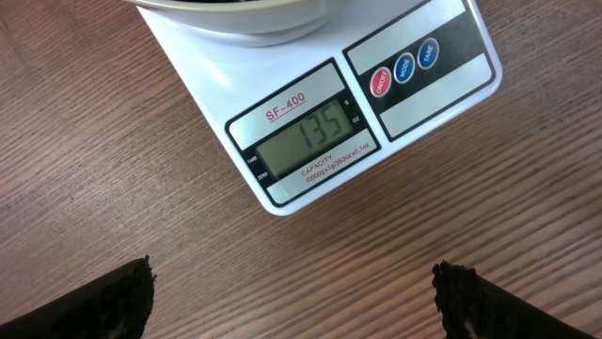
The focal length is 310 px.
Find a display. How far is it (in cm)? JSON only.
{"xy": [323, 128], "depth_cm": 16.4}
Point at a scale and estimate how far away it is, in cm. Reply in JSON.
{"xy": [316, 103], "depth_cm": 16.1}
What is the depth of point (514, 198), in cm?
18.6
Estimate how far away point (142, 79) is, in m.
0.179
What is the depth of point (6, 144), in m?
0.183
